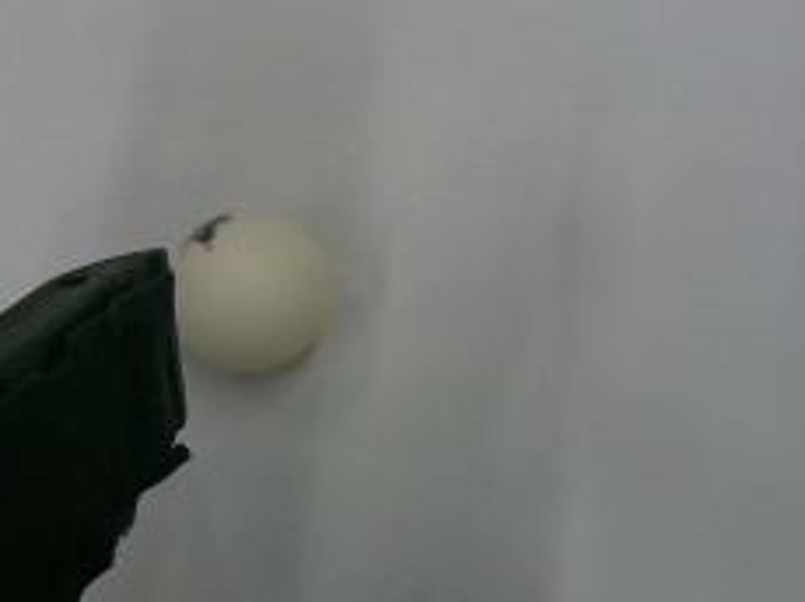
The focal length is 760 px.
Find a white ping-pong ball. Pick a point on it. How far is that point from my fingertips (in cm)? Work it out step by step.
Where the fingertips would meet: pixel (547, 303), depth ≈ 11.4 cm
White ping-pong ball: pixel (253, 274), depth ≈ 17.7 cm
Ahead = object depth - fingertip depth = 17.7 - 11.4 = 6.3 cm
Right of the fingertips ≈ -6.3 cm
Down from the fingertips ≈ -0.2 cm
Total distance = sqrt(ahead^2 + right^2 + down^2) = sqrt(6.3^2 + (-6.3)^2 + (-0.2)^2) = 8.9 cm
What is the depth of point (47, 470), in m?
0.07
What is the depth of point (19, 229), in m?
0.21
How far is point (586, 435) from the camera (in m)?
0.20
